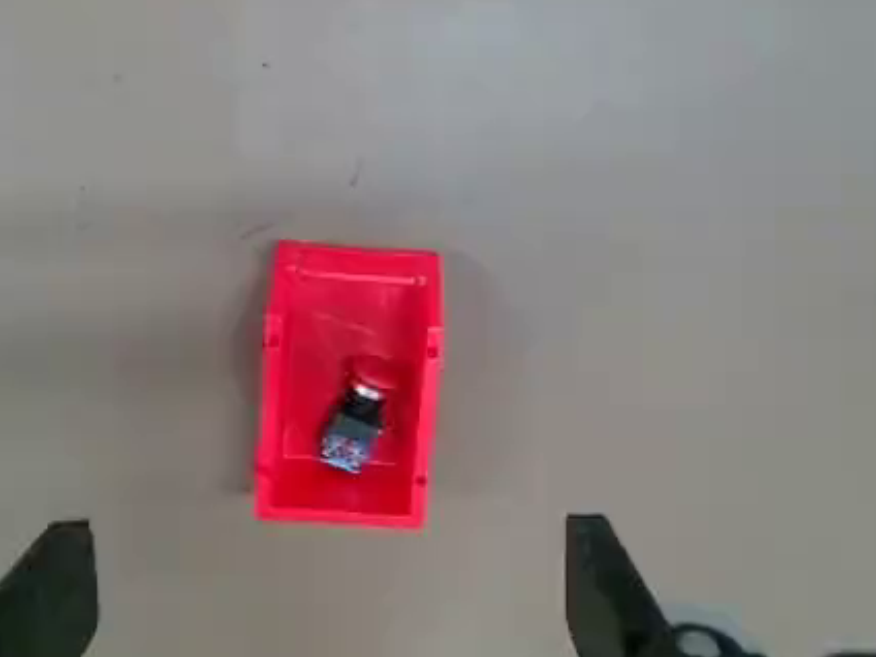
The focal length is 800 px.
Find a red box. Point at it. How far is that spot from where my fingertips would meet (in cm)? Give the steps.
Where the fingertips would meet: pixel (336, 523), depth ≈ 15.6 cm
Red box: pixel (343, 302), depth ≈ 57.1 cm
Ahead = object depth − fingertip depth = 57.1 − 15.6 = 41.5 cm
Right of the fingertips ≈ -1.8 cm
Down from the fingertips ≈ -1.2 cm
Total distance = √(ahead² + right² + down²) = √(41.5² + (-1.8)² + (-1.2)²) = 41.6 cm
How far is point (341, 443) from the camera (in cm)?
56.9
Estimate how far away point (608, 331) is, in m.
0.591
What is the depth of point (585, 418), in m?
0.602
